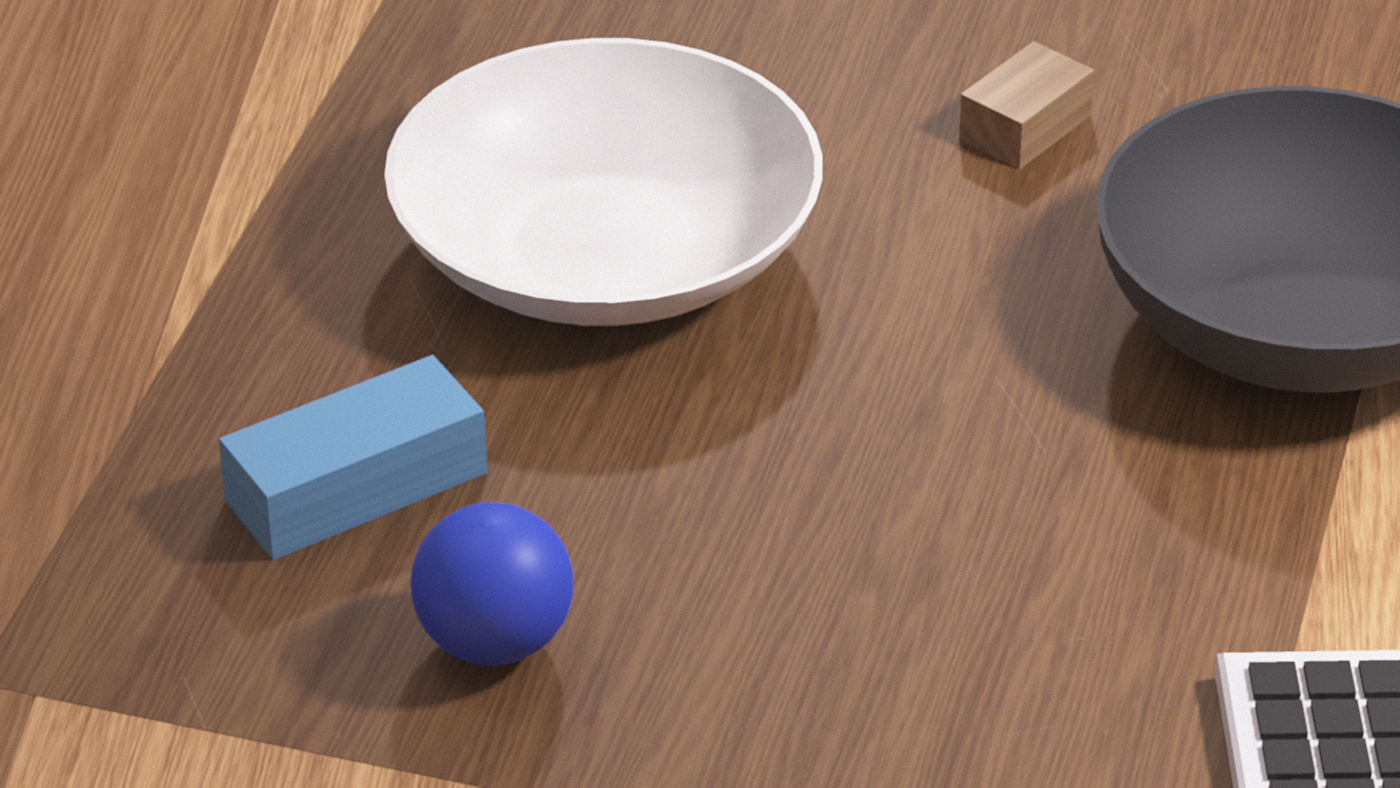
(1) i need the depth for the spot at pixel (1193, 445)
In meters, please.
Solution: 1.53
(2) Is the spot at pixel (1298, 109) nearer the camera than the ball located at (491, 583) is?
Solution: No
(3) Along the viewing direction, how far away is the bowl located at (604, 179)? In meters, please.
Solution: 1.65
